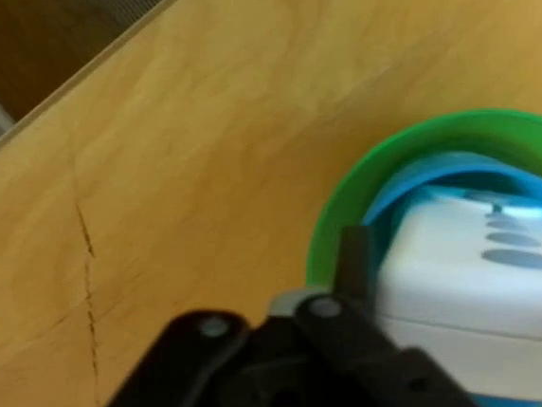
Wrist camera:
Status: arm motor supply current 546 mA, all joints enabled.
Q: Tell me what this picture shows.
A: A black gripper is next to a green round container holding blue and white items on a wooden surface.
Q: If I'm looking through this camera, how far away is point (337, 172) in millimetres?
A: Looks like 272 mm.
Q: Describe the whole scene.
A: A light wooden surface with a dark crack on its left side fills most of the view. On the right, a green round container holds something blue and a white object with grey oval marks. Black gripper parts reach in from the bottom edge.
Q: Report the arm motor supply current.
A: 546 mA
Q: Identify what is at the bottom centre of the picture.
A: It is part of a black gripper.
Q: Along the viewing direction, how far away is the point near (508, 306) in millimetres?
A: Roughly 135 mm from the viewpoint.
